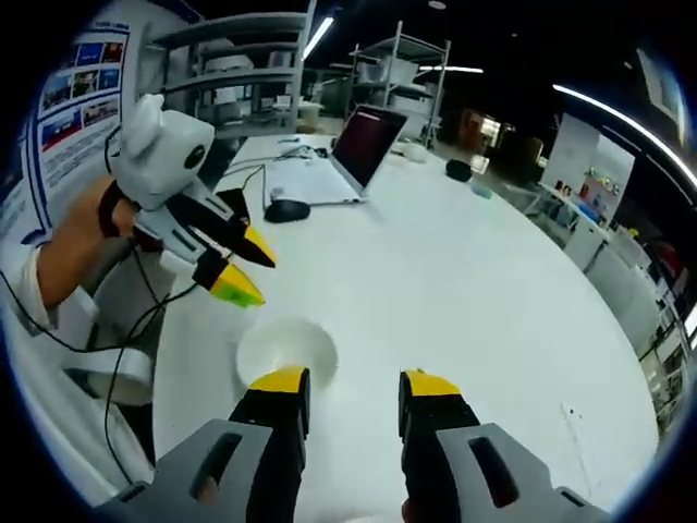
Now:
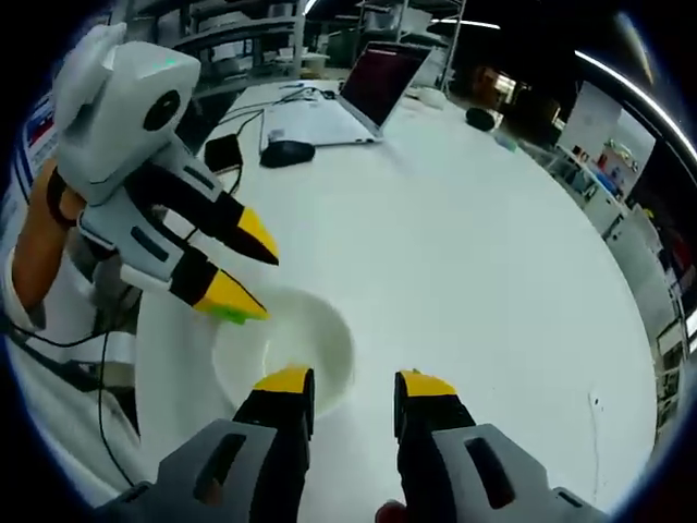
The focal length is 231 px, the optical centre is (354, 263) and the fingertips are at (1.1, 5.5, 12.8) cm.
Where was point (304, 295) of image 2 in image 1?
[301, 319]
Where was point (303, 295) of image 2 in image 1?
[300, 319]
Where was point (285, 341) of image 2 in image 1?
[285, 355]
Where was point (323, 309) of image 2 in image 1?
[315, 329]
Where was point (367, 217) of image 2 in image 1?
[352, 267]
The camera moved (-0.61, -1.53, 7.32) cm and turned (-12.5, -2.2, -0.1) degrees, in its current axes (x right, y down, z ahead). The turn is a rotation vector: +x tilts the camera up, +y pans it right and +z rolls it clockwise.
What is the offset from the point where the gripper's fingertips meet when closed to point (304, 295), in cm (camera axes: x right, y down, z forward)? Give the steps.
Same point in image 1: (301, 319)
Lens distortion: too large to triangulate
Depth ≈ 16.9 cm
Right of the camera = (x - centre x) * depth / focal length = (304 - 354) * 16.9 / 231 = -3.7 cm
Down from the camera = (y - centre y) * depth / focal length = (295 - 263) * 16.9 / 231 = 2.3 cm
Offset = (right, down, depth) - fingertips = (-3.7, 2.3, 16.9) - (1.1, 5.5, 12.8) = (-4.8, -3.2, 4.1) cm
Would closing now pinch that exact spot? no
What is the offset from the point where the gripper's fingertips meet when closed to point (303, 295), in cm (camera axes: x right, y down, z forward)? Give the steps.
Same point in image 1: (300, 319)
Lens distortion: too large to triangulate
Depth ≈ 17.0 cm
Right of the camera ≈ -3.8 cm
Down from the camera ≈ 2.5 cm
Offset = (right, down, depth) - fingertips = (-3.8, 2.5, 17.0) - (1.1, 5.5, 12.8) = (-4.9, -3.0, 4.2) cm
Would closing now pinch that exact spot? no
